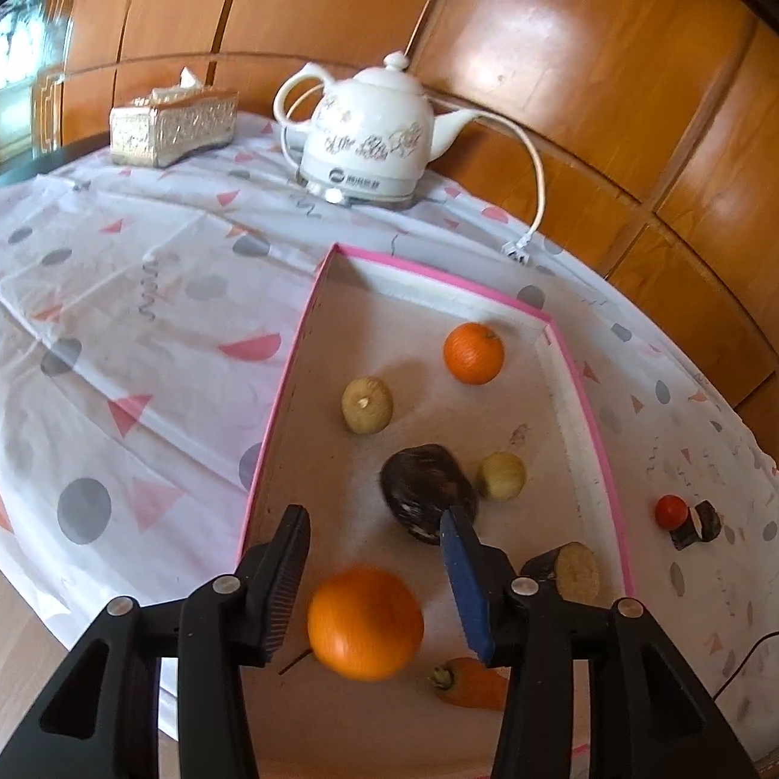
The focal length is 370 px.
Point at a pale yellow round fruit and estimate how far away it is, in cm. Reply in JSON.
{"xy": [368, 401], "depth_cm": 17.6}
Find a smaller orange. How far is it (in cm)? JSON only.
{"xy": [474, 353], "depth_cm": 21.4}
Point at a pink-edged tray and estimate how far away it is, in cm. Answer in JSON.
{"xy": [377, 314], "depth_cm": 25.1}
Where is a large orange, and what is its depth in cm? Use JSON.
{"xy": [364, 620], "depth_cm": 10.0}
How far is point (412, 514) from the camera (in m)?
0.142
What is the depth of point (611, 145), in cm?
30.8
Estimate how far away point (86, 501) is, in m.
0.127
